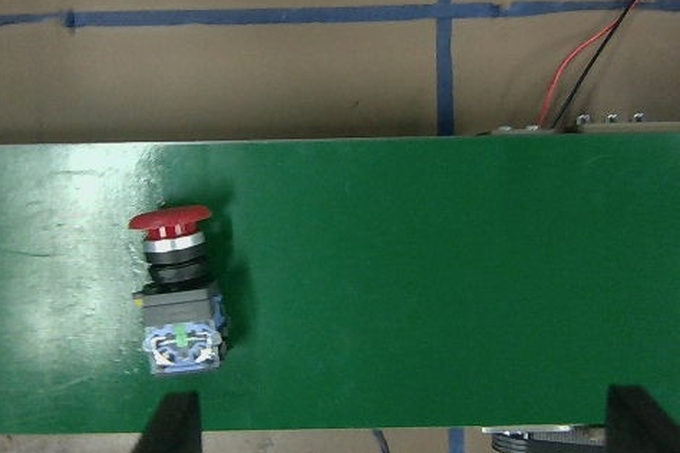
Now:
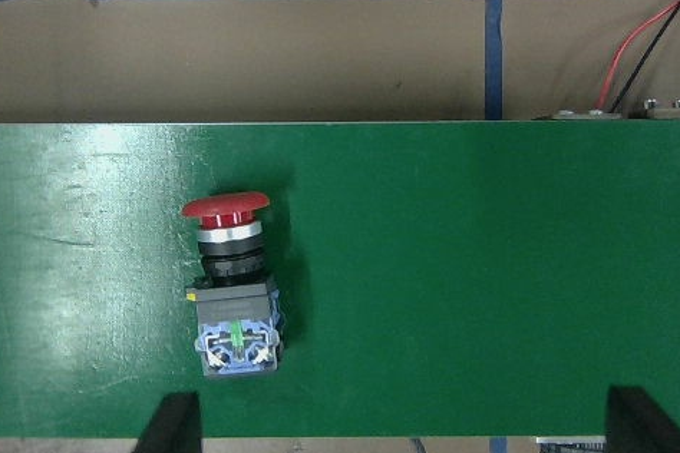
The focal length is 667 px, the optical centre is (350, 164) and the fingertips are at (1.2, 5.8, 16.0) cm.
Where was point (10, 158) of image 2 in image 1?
out of view
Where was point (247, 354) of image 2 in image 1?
[191, 354]
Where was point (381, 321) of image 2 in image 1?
[320, 322]
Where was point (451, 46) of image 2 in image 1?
[404, 67]
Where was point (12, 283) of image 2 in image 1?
out of view
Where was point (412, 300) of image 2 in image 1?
[349, 302]
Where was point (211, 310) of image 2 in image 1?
[158, 314]
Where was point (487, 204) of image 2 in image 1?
[421, 214]
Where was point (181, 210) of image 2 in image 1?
[129, 222]
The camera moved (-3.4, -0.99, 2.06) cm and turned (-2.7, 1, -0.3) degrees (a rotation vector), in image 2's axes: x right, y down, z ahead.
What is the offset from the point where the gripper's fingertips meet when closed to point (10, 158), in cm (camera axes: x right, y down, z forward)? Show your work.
Match in image 1: out of view, so can't triangulate
Depth by eye ≈ 31.9 cm
Right of the camera = (x − centre x) × depth / focal length = (10 − 350) × 31.9 / 667 = -16.3 cm
Down from the camera = (y − centre y) × depth / focal length = (158 − 164) × 31.9 / 667 = -0.3 cm
Offset = (right, down, depth) − fingertips = (-16.3, -0.3, 31.9) − (1.2, 5.8, 16.0) = (-17.5, -6.1, 15.9) cm
Between the fingers? no
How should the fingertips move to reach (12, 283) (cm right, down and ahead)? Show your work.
Match in image 1: out of view, so can't triangulate
Depth by eye ≈ 32.0 cm
Right of the camera = (x − centre x) × depth / focal length = (12 − 350) × 32.0 / 667 = -16.2 cm
Down from the camera = (y − centre y) × depth / focal length = (283 − 164) × 32.0 / 667 = 5.7 cm
Offset = (right, down, depth) − fingertips = (-16.2, 5.7, 32.0) − (1.2, 5.8, 16.0) = (-17.4, -0.1, 16.0) cm
Between the fingers? no
